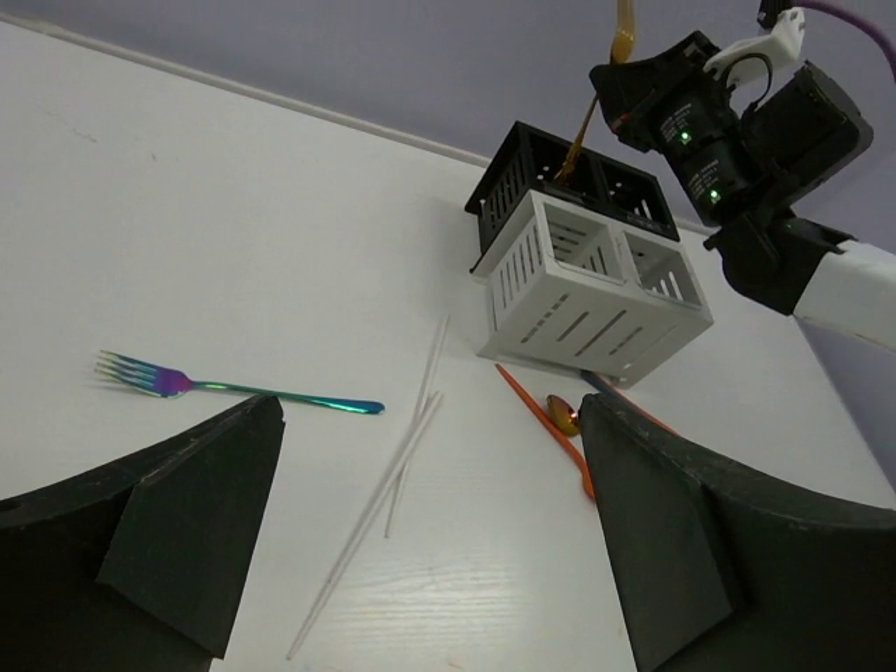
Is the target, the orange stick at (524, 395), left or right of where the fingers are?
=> right
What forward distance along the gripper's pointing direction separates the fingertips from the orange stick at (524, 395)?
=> roughly 0.215 m
